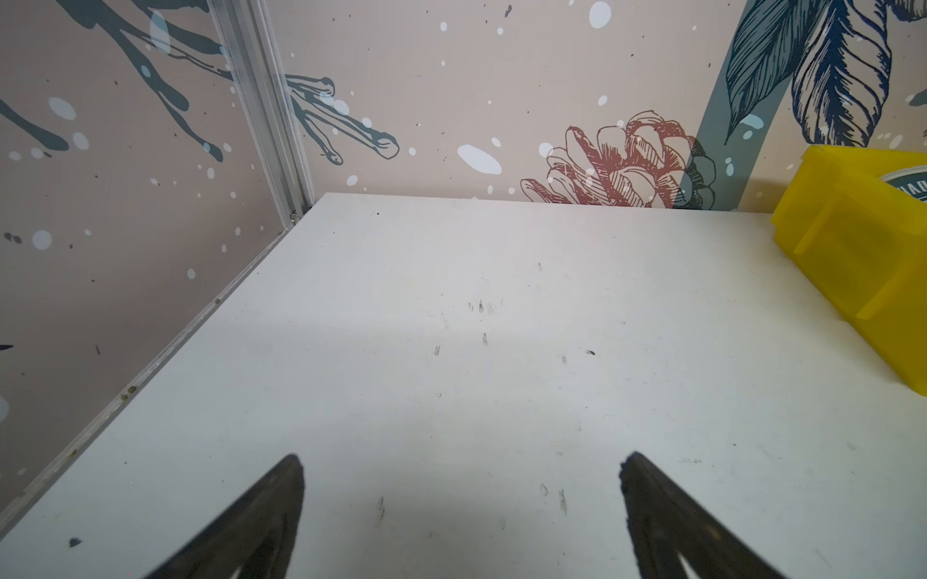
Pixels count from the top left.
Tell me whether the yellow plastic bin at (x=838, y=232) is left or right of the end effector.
Right, no doubt.

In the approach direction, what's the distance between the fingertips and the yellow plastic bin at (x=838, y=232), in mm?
218 mm along the approach axis.

